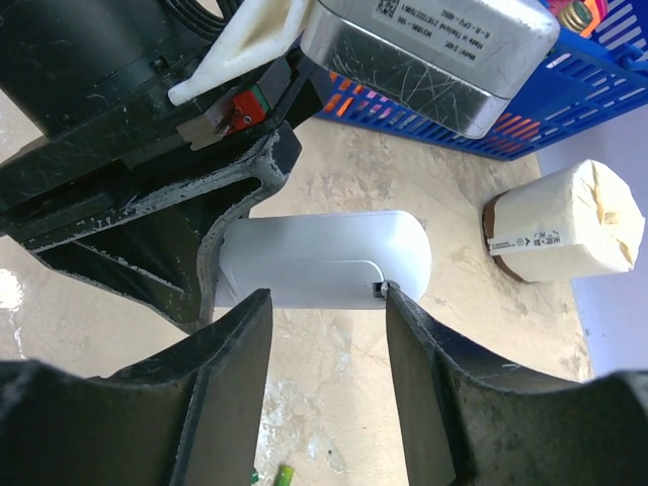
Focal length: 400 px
Say whether the point at (378, 469) sits closer to the lens than the point at (213, 455) does. Write 1 for yes and 0 for no.
Answer: 0
Find which of the point at (513, 58) and the point at (561, 177) lies farther from the camera. Answer in a sentence.
Answer: Comparing how far the point at (513, 58) and the point at (561, 177) are from the camera, the farther is the point at (561, 177).
Tell me the distance from the viewpoint to the point at (384, 276). Answer in a sentence.
Answer: The distance from the camera to the point at (384, 276) comes out to 143 mm.
Estimate the distance between the camera and the point at (232, 245). Answer in a sentence.
Answer: The range from the camera to the point at (232, 245) is 157 mm.
From this vantage point, how far off is the point at (175, 317)? Answer in a sentence.
Answer: The camera sees the point at (175, 317) at a depth of 173 mm.
